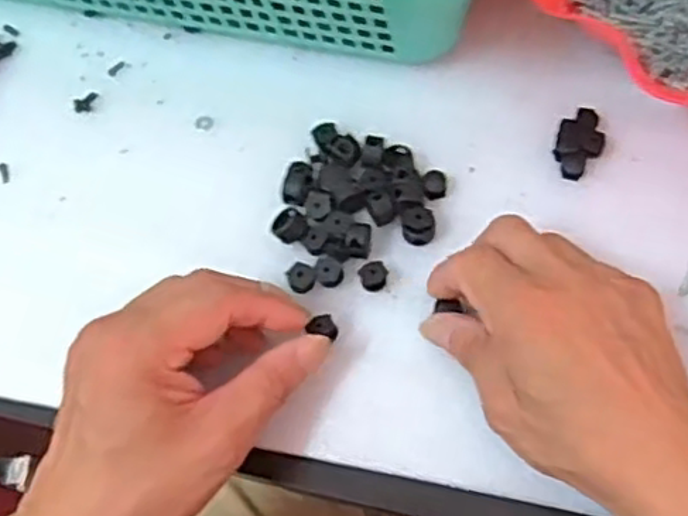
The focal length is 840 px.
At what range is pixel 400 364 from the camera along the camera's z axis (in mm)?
396

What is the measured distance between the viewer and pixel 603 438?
0.31m

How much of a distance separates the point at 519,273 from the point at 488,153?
114 millimetres

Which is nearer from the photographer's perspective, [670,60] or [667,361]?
[667,361]

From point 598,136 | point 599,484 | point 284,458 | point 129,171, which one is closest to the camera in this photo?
point 599,484

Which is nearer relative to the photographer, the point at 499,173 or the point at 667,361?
the point at 667,361

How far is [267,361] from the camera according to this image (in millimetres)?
363

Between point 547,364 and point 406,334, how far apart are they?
9.5 cm

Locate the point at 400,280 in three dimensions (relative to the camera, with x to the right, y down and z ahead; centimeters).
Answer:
(2.9, 1.1, 41.0)

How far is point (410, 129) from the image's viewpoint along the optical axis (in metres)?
0.45

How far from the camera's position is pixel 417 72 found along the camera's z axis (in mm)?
465

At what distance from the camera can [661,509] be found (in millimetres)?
302

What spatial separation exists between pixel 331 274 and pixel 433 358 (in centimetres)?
6.4

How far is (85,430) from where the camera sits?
0.34 meters

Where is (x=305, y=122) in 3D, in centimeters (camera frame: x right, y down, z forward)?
(-1.9, -7.2, 45.7)

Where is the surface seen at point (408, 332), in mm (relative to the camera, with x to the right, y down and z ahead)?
(32, 36, 401)

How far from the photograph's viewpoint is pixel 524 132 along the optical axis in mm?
439

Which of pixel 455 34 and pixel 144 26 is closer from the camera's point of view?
pixel 455 34

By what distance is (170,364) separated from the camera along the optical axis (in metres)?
0.34

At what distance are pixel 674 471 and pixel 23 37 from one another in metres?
0.43

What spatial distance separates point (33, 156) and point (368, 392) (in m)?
0.23

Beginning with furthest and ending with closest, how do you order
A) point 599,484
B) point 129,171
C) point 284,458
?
point 129,171
point 284,458
point 599,484

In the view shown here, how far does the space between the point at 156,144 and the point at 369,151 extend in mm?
122
